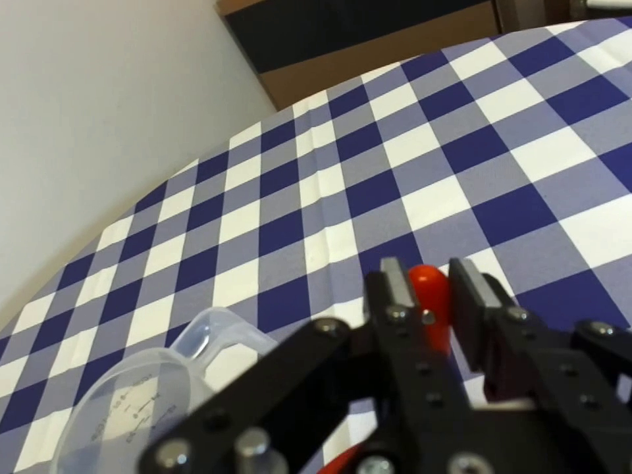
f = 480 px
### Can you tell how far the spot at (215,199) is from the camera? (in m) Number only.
0.536

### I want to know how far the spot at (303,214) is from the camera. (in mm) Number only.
438

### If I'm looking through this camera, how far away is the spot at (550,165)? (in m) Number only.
0.334

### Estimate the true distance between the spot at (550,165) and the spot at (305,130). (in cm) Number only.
28.4

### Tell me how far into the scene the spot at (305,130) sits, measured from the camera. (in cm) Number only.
54.4

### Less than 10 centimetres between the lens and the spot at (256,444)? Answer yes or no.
Yes

